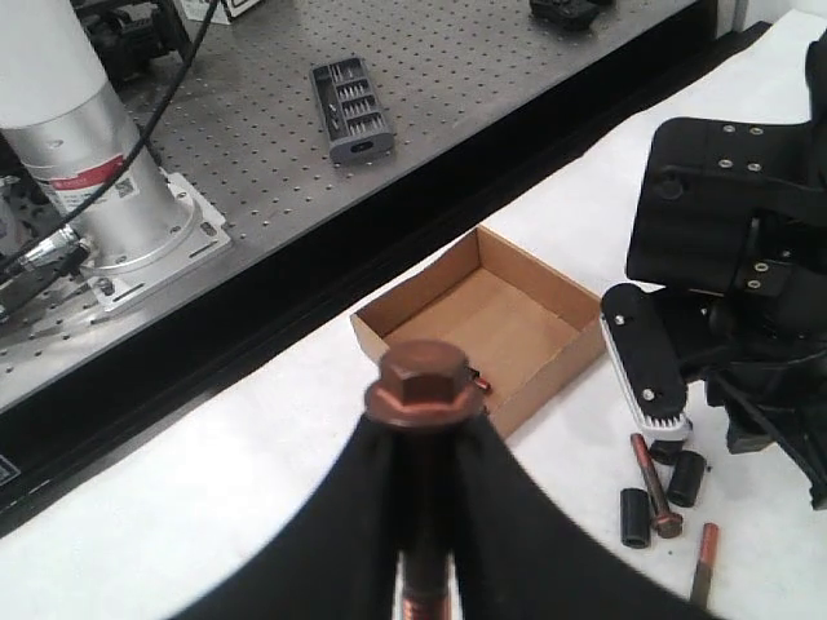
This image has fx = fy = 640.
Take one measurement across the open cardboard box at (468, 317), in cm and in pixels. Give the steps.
Actual span ≈ 15.9 cm
Edges: (407, 280), (573, 380)
Span in pixels = √((573 − 407)² + (380 − 280)²) = 194 px
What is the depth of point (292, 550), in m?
0.073
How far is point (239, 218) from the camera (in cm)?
62.3
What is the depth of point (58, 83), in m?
0.480
